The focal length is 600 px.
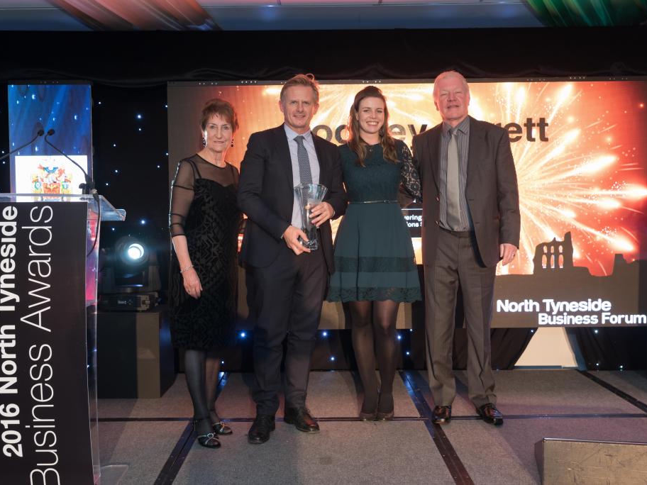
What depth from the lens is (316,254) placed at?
307 centimetres

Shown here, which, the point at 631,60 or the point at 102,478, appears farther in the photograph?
the point at 631,60

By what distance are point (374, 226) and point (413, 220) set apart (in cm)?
118

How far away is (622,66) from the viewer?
4.13 metres

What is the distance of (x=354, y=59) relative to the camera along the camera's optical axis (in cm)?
419

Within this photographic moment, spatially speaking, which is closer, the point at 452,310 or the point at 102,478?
the point at 102,478

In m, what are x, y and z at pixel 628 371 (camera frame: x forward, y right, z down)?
(4.37, 2.24, 0.95)

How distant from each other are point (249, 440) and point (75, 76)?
2.81 metres

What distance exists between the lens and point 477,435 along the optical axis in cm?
308

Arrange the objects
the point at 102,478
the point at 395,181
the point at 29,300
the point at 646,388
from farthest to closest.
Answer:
1. the point at 646,388
2. the point at 395,181
3. the point at 102,478
4. the point at 29,300

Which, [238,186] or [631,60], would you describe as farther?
[631,60]

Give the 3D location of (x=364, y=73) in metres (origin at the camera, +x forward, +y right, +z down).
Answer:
(4.18, 0.29, -1.18)

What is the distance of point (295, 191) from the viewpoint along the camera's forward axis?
2.89m

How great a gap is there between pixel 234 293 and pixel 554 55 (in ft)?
9.17

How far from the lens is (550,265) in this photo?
13.8 ft

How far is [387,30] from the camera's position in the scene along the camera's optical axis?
13.8ft

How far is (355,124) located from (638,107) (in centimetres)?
227

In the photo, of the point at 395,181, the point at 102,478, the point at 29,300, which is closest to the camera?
the point at 29,300

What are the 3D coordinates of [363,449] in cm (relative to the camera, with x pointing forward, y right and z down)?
(292, 20, 101)

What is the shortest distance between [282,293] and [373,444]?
2.89 ft

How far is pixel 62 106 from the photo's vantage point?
171 inches

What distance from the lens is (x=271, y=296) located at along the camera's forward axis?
3.02m

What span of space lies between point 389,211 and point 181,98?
1.90 meters
